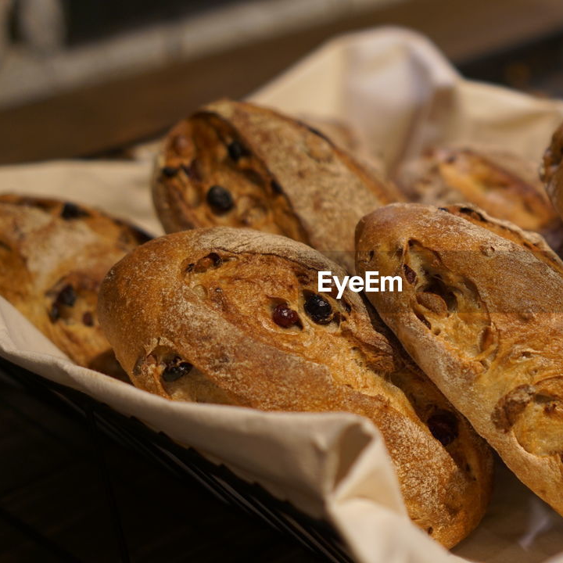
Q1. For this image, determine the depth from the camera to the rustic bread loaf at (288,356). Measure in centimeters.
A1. roughly 48.0 cm

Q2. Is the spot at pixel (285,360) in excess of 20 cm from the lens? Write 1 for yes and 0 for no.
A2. 1

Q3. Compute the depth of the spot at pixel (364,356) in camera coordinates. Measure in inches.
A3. roughly 19.7 in

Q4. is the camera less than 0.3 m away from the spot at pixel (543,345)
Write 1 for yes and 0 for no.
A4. 0

